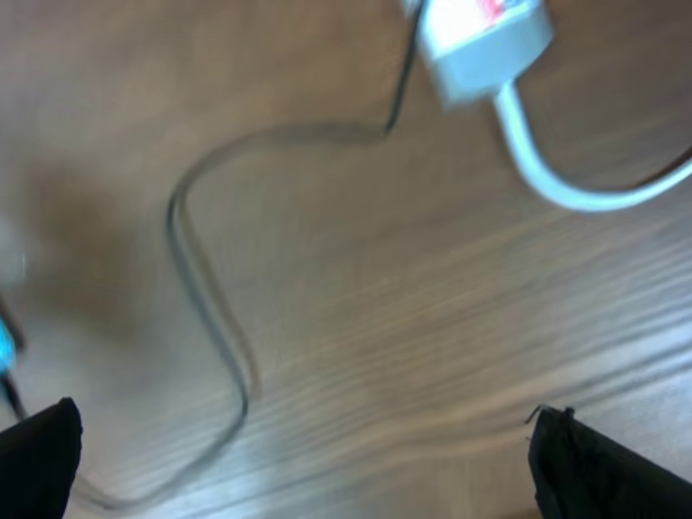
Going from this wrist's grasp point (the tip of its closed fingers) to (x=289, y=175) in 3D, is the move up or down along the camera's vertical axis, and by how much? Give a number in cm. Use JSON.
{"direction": "up", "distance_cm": 9.4}

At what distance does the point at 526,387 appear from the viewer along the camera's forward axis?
13.77 inches

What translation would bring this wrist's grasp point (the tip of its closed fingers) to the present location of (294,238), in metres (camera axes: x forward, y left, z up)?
(0.242, 0.029, 0.050)

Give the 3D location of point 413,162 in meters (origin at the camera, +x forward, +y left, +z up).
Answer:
(0.327, -0.045, 0.067)

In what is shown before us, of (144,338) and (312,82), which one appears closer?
(312,82)

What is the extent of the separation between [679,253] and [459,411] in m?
0.184

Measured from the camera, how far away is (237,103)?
32.3 centimetres

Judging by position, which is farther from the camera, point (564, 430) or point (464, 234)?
point (464, 234)

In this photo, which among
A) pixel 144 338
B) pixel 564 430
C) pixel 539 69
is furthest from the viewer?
pixel 144 338

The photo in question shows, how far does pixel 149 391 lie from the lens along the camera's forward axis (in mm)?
357

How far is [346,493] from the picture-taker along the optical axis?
36.7cm

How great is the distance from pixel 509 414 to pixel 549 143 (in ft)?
0.638

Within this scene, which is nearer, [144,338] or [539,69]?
[539,69]

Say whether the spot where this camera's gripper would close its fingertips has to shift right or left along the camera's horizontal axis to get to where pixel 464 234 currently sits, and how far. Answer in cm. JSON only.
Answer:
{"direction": "right", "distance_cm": 9.0}

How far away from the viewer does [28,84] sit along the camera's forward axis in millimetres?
323

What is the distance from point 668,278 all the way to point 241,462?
1.106 ft

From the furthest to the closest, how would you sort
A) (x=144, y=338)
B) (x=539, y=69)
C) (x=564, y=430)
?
(x=144, y=338)
(x=539, y=69)
(x=564, y=430)

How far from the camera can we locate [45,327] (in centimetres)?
35.1

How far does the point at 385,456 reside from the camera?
0.361 meters

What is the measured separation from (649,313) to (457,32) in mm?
231

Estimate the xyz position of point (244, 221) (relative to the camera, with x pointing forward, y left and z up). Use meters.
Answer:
(0.335, 0.074, 0.028)

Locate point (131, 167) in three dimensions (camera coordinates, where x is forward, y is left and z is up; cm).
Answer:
(33.1, 15.8, 6.7)

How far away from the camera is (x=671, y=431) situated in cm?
35.2

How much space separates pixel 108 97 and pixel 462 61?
24.5 cm

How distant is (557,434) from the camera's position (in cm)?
9.0

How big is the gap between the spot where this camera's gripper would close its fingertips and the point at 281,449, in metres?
0.294

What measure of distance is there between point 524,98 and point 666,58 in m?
0.090
